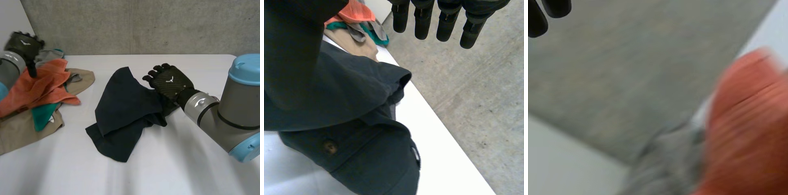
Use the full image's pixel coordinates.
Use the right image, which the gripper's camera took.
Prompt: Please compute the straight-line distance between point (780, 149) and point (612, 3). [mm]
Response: ~385 mm

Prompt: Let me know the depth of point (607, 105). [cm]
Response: ~57.9 cm

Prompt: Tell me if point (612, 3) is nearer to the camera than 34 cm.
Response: no

